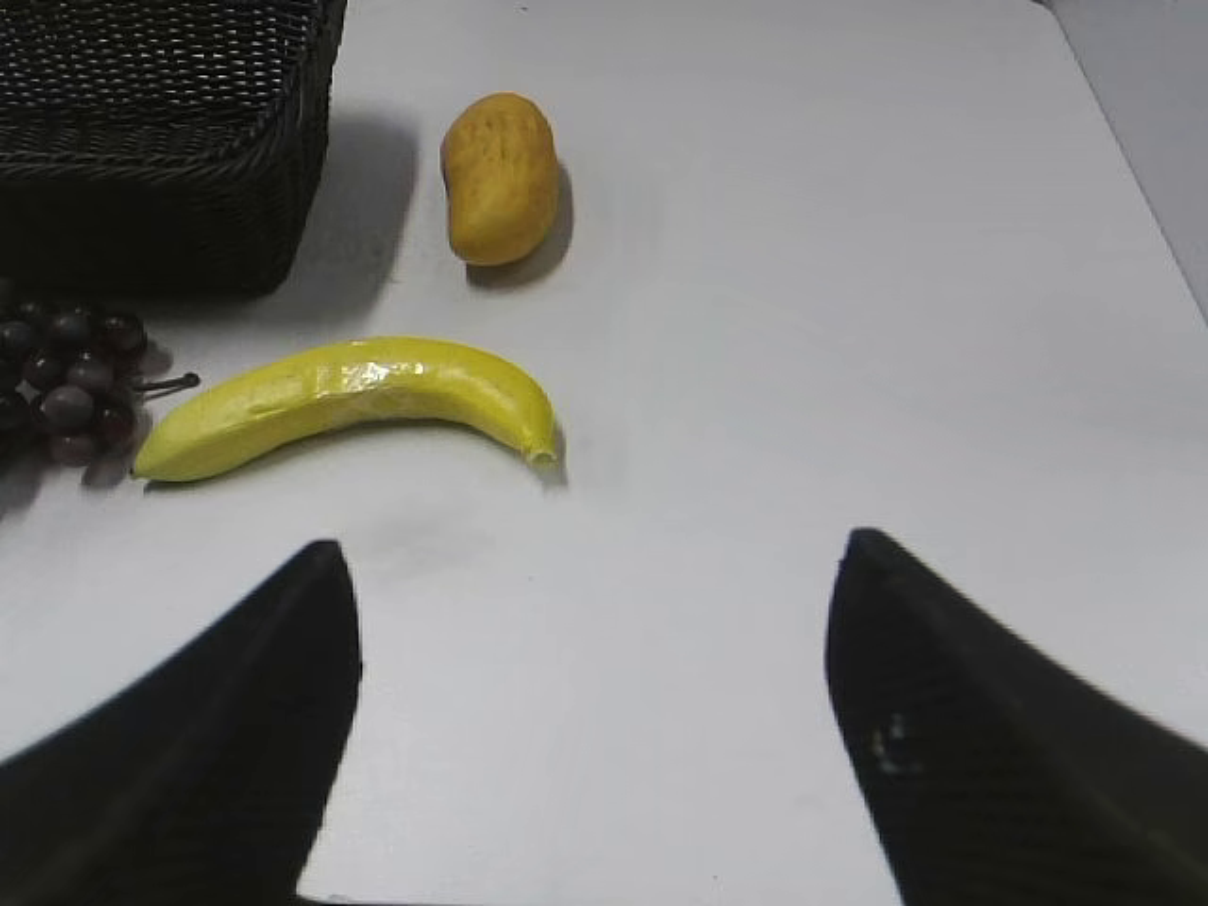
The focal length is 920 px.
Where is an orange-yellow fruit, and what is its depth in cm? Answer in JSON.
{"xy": [499, 176], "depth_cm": 42.7}
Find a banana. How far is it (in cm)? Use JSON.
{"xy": [348, 401], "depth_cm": 37.4}
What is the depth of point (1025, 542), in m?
0.344
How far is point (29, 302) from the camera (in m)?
0.392
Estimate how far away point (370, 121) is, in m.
0.534
